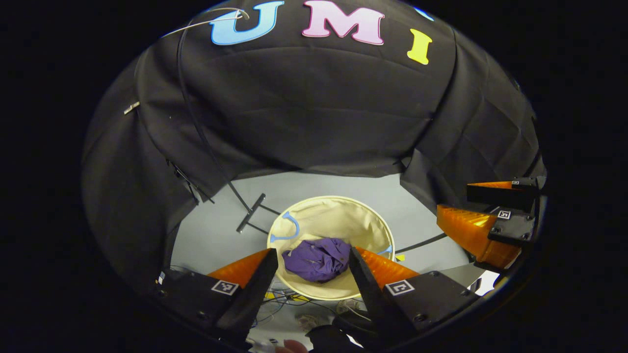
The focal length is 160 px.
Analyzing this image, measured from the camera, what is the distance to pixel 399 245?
83.7 centimetres

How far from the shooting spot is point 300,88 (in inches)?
20.51

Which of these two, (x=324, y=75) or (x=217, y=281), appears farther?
(x=324, y=75)

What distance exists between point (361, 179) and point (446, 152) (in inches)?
25.37

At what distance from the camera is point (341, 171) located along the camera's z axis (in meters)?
0.985

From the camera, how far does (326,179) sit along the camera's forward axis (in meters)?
1.043

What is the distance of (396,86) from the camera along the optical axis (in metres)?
0.514

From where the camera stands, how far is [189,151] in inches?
24.75

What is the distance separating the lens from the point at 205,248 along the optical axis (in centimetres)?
65.5

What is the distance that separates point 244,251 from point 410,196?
1214 millimetres

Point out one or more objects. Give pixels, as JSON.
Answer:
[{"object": "hamper", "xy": [338, 223]}, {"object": "purple clothes", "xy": [318, 259]}]

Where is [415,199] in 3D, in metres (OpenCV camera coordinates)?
(0.809, 0.196, 1.046)

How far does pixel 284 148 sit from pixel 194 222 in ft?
2.521

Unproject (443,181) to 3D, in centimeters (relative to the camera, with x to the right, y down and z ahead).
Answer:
(87.2, 2.7, 79.1)

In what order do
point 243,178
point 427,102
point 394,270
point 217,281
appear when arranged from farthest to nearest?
point 243,178 → point 427,102 → point 394,270 → point 217,281

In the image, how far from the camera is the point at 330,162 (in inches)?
35.48

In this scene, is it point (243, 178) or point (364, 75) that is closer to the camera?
point (364, 75)

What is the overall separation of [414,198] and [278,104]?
3.869 ft
